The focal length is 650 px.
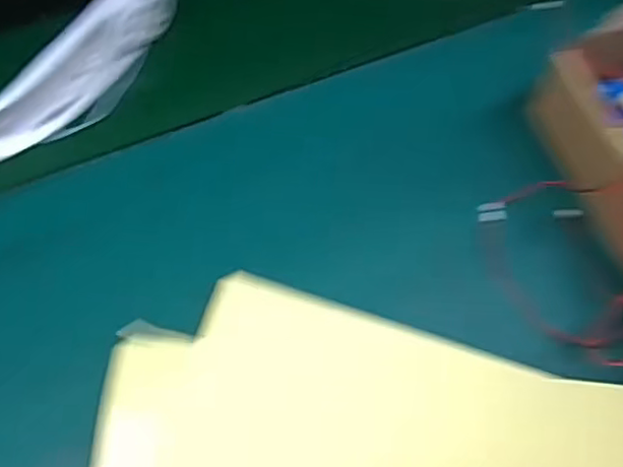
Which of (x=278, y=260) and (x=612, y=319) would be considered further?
(x=278, y=260)

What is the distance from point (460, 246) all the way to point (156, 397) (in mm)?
217

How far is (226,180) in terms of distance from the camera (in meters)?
0.476

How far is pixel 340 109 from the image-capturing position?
0.477 m

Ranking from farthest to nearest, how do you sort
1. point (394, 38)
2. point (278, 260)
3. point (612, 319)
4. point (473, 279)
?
point (394, 38)
point (278, 260)
point (473, 279)
point (612, 319)

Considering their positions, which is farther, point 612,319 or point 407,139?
point 407,139

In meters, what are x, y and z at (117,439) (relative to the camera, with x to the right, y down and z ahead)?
(-0.109, 0.115, 0.371)

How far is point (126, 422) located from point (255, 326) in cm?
9.0

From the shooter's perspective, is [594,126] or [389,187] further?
[389,187]

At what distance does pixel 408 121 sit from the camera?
46.1 centimetres

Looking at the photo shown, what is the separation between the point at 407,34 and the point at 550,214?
9.10 inches

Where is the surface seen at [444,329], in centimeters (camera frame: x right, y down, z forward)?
(8.8, 6.3, 43.2)

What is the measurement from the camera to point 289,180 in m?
0.478

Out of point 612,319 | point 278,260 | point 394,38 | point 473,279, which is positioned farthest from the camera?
point 394,38

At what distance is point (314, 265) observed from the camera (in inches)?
18.51

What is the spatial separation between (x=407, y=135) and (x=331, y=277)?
115 mm

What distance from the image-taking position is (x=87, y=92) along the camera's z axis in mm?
464

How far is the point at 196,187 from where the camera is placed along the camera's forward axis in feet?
1.552

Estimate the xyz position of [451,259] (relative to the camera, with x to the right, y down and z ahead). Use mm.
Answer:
(95, 17, 440)

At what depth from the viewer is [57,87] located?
453 mm

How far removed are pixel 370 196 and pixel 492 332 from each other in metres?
0.126

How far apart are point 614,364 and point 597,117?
0.142 m

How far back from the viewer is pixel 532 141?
421mm
